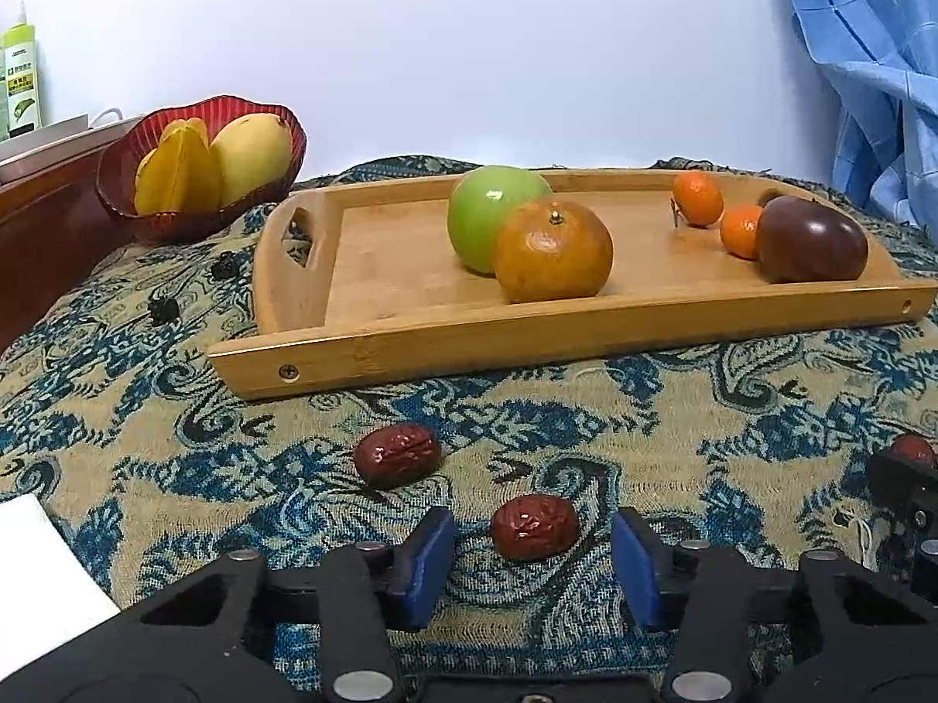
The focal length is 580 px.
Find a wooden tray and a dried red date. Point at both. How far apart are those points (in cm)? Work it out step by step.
Wooden tray: pixel (381, 302), depth ≈ 28.0 cm
Dried red date: pixel (536, 525), depth ≈ 16.7 cm
Offset in the image plane ≈ 11.2 cm
Depth offset = 28.0 − 16.7 = 11.3 cm
Straight-line distance = √(offset in the image plane² + depth offset²) = √(11.2² + 11.3²) = 15.9 cm
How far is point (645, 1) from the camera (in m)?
0.655
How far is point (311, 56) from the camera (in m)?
0.620
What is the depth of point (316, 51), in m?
0.618
